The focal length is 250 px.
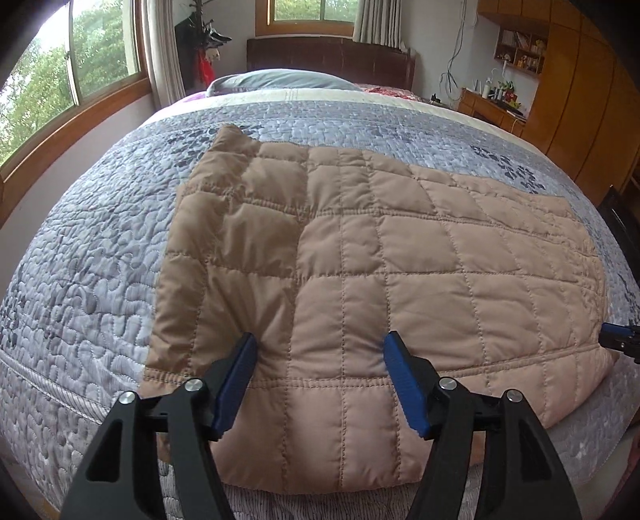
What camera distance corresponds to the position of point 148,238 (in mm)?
200

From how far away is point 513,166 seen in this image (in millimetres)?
377

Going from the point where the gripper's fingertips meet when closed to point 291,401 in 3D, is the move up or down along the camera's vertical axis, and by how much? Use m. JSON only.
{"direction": "down", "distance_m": 0.021}

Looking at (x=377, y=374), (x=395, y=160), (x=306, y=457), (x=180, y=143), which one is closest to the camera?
(x=306, y=457)

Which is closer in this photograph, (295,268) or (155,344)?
(155,344)

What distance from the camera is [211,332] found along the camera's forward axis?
104mm

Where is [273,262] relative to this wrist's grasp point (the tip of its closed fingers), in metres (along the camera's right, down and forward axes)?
(-0.025, -0.040, 0.003)

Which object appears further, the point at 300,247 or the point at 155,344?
the point at 300,247

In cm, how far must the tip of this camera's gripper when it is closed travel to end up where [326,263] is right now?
4.0

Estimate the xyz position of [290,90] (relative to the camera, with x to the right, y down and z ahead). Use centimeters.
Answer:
(-8.2, -53.1, 57.3)

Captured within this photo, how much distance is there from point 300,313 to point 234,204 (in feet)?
0.27

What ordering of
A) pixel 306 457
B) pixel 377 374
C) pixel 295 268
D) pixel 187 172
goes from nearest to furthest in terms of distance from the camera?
pixel 306 457
pixel 377 374
pixel 295 268
pixel 187 172

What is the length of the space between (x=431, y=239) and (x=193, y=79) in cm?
239.1

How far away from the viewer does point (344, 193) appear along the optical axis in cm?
17.3

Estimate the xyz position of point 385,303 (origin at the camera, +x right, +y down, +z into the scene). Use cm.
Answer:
(3.4, 1.6, 12.3)

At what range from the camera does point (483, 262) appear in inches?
5.50

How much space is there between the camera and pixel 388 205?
168 millimetres

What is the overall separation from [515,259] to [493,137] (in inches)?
24.07

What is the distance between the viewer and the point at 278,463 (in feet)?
0.26

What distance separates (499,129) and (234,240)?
977 millimetres

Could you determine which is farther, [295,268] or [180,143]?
[180,143]

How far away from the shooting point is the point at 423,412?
6.4 cm

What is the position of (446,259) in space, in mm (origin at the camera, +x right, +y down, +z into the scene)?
(80, -8, 140)

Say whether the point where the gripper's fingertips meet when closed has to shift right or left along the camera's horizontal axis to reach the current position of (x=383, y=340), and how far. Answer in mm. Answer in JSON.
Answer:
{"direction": "right", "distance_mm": 31}

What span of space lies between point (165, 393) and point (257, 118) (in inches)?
18.44

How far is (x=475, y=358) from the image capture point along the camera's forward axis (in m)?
0.10

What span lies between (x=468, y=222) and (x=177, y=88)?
2.13m
